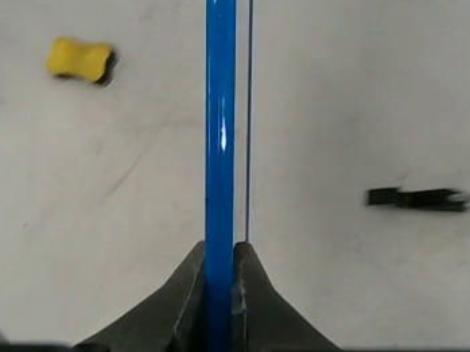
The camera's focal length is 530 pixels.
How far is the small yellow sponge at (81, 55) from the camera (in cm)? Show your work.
Real size ≈ 3.6 cm
Opposite edges: (78, 77), (84, 42)
Size in pixels = √((84 − 78)² + (77 − 42)²) = 36 px
Depth = focal length × real size / size in pixels = 530 × 3.6 / 36 = 53.0 cm
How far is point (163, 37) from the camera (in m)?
0.516
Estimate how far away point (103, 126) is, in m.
0.522
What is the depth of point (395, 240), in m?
0.414
